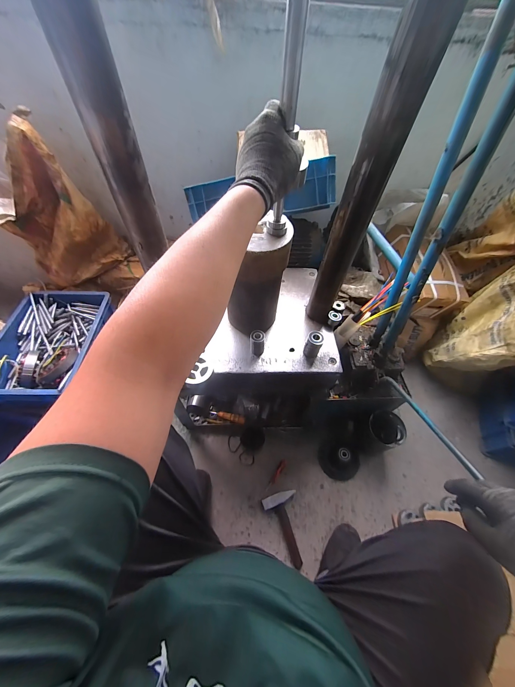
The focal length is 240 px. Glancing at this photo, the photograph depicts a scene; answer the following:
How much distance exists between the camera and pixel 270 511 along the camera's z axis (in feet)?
2.661

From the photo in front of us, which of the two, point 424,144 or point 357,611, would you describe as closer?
point 357,611

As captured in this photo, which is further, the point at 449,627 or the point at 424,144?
the point at 424,144

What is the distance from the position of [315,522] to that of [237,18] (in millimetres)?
1469

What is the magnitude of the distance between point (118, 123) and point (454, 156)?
1.796ft

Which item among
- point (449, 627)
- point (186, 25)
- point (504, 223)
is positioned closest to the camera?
point (449, 627)

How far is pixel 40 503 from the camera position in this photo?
0.144 metres

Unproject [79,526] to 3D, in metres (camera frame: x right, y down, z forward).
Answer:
(-0.107, 0.110, 0.146)

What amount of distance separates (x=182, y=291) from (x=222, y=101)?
92.8 centimetres

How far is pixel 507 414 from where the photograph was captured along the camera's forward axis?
0.872 metres

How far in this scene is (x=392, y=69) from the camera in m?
0.305

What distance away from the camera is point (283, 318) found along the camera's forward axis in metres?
0.688

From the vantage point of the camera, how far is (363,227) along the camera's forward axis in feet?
1.545

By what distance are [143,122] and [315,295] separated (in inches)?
32.39

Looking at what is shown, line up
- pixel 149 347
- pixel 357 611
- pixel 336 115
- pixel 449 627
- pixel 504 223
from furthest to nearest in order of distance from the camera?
1. pixel 504 223
2. pixel 336 115
3. pixel 357 611
4. pixel 449 627
5. pixel 149 347

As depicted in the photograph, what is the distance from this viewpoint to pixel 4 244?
1.164 m

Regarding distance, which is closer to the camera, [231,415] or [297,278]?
[297,278]

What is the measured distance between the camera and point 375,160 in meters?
0.377

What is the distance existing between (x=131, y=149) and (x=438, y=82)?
1.033 meters

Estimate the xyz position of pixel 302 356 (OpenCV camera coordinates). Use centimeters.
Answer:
(11.3, 3.2, 61.7)

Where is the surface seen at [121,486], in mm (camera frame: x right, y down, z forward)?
(-95, 99, 170)

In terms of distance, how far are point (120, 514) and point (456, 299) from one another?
1.220 meters

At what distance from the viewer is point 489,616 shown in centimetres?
35.3
